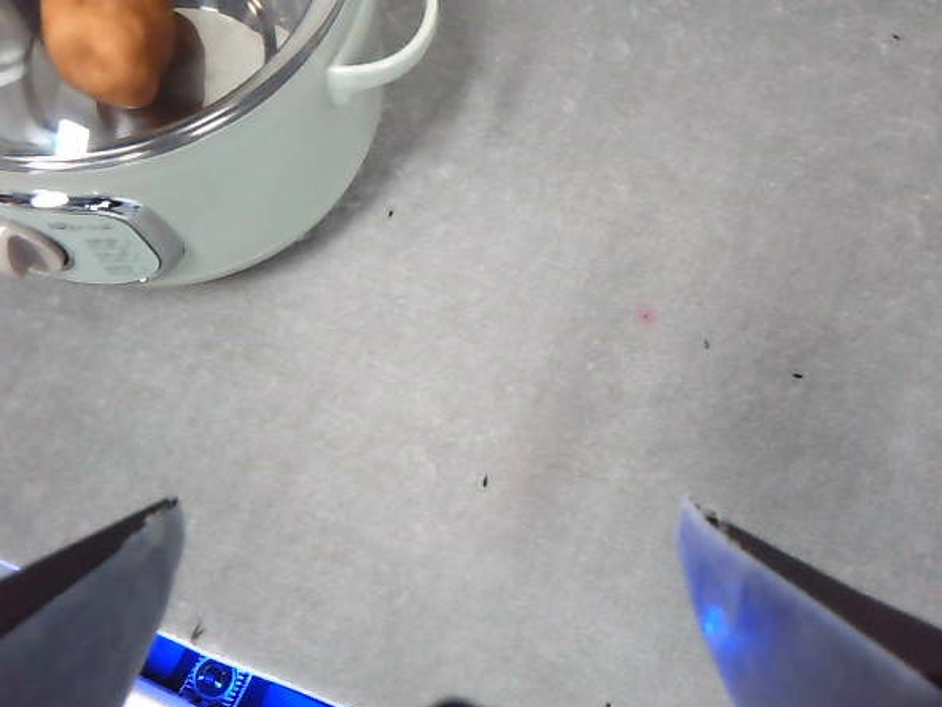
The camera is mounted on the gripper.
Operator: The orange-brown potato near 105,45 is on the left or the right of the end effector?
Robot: left
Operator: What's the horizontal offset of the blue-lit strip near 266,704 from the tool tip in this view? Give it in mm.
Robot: left 13 mm
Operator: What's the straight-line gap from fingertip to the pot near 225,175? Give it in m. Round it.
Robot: 0.23 m
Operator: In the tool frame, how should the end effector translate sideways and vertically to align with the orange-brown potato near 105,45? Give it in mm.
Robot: left 151 mm, then up 95 mm
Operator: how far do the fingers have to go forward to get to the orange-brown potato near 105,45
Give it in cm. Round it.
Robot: 24 cm
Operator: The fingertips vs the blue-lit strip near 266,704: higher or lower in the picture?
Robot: higher
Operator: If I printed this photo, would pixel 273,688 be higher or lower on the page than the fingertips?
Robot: lower
